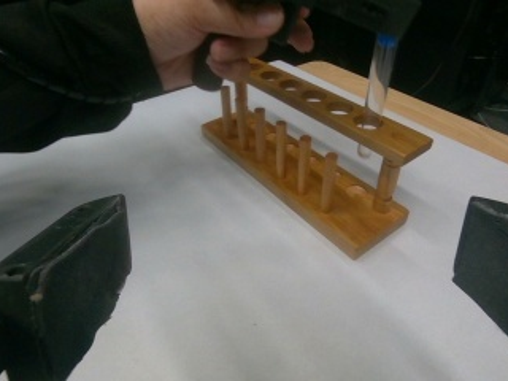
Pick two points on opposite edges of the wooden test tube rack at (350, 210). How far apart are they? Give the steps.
Actual span ~ 10.4 cm
Opposite edges: (287, 205), (340, 99)
Span in the image = sqrt((340 - 287)**2 + (205 - 99)**2) = 119 px
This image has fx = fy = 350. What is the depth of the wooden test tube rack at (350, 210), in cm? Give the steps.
Distance from the camera = focal length * actual span / span in the image = 350 * 10.4 / 119 = 30.6 cm
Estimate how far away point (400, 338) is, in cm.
22.3
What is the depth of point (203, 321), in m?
0.237
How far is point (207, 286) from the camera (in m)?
0.259
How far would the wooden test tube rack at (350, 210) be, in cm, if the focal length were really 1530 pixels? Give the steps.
Distance from the camera = focal length * actual span / span in the image = 1530 * 10.4 / 119 = 133.7 cm
